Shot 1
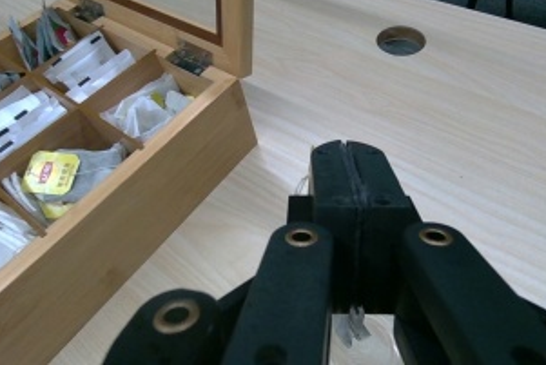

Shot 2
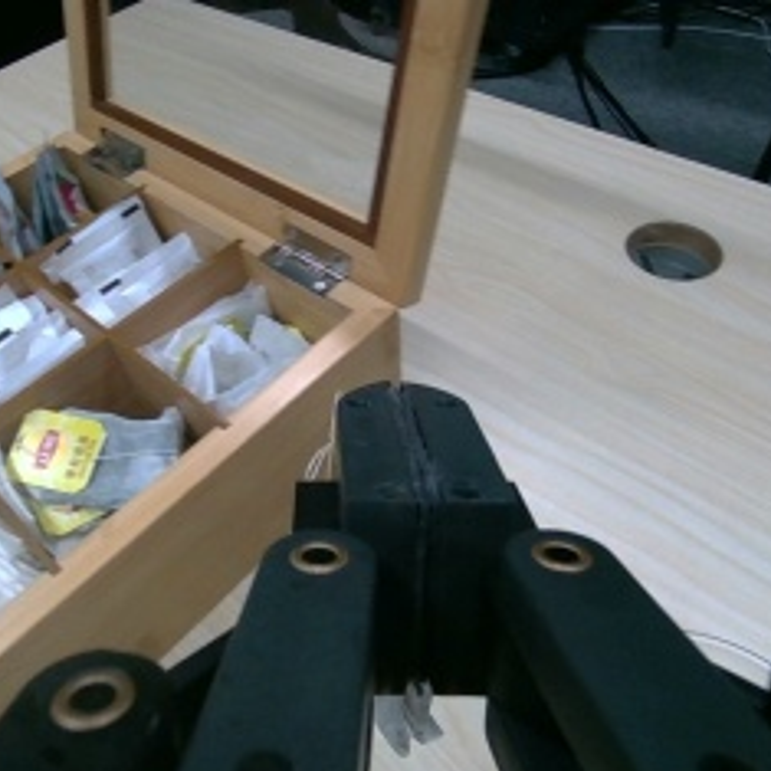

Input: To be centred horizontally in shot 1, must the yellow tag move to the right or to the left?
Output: Right
